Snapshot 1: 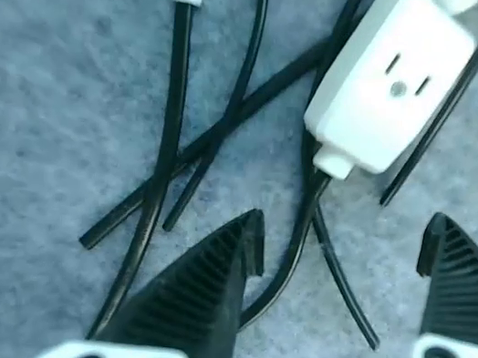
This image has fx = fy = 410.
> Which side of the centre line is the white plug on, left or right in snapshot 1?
right
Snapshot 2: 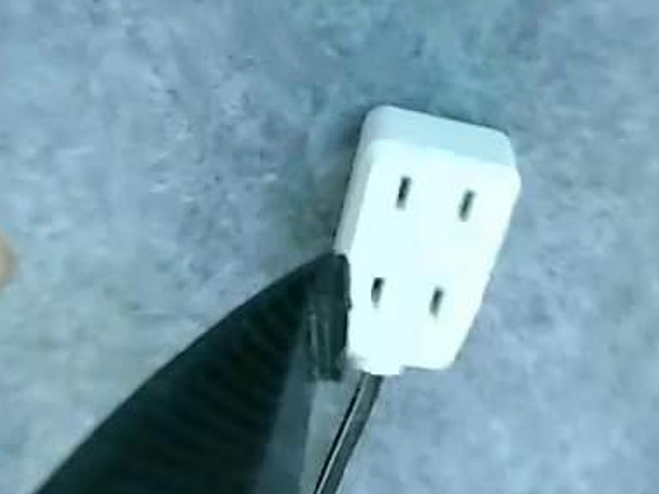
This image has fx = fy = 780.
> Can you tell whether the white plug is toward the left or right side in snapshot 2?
right
